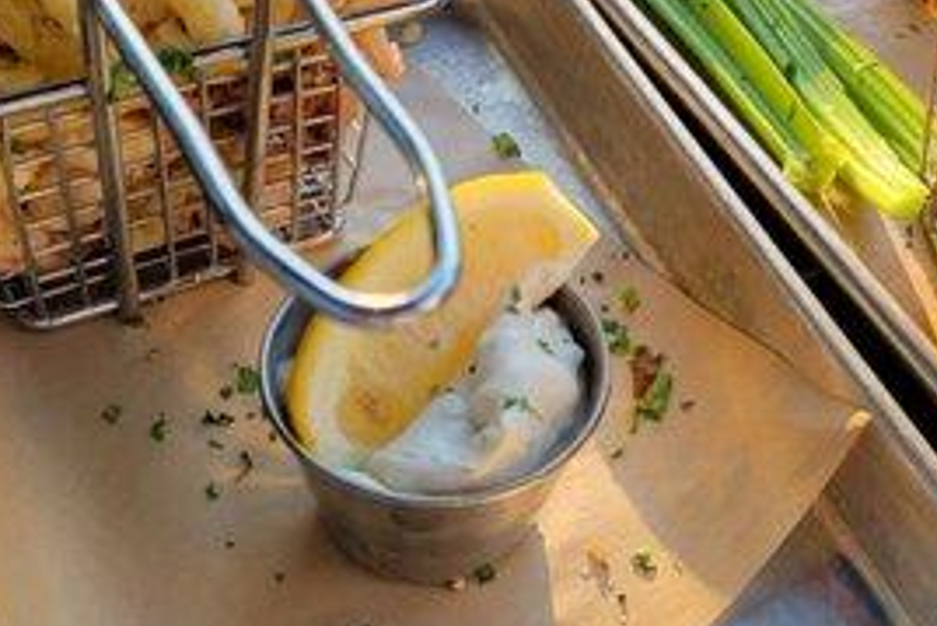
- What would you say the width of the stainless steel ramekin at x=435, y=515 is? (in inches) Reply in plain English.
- 2.1 inches
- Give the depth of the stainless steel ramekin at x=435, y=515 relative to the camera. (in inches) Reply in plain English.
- Depth: 15.2 inches.
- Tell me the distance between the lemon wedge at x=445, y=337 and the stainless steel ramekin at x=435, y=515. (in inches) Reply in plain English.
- Just about 1.7 inches.
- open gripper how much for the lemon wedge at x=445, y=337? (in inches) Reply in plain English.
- It's about 1.1 inches across.
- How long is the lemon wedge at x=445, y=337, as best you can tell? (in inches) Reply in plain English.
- I'd say 2.6 inches.
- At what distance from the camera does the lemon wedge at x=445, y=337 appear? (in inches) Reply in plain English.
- Estimated at 16.5 inches.
